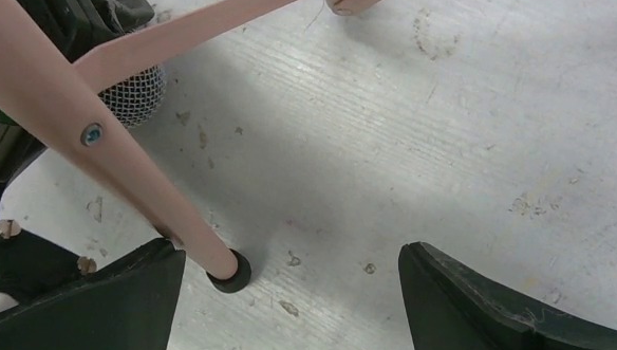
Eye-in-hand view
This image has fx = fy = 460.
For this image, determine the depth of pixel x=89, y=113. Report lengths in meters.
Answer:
Approx. 0.084 meters.
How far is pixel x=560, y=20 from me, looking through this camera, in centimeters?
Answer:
Approx. 20.3 centimeters.
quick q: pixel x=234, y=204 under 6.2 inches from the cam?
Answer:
No.
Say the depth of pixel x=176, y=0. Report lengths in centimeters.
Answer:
Approx. 24.6 centimeters.
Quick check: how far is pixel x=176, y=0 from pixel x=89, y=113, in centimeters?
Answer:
Approx. 18.4 centimeters.
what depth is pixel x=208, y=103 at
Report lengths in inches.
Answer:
Approx. 9.4 inches.
